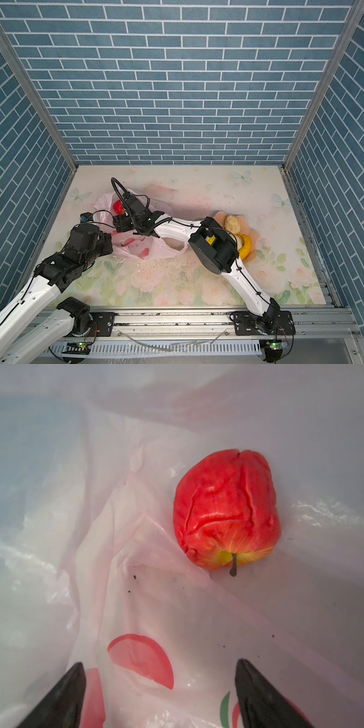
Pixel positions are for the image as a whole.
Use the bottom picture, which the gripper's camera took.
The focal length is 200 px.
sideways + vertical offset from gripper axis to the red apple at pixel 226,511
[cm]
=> Right by 4.0 centimetres, up by 5.5 centimetres
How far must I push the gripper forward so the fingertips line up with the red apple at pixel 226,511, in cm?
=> ~5.1 centimetres
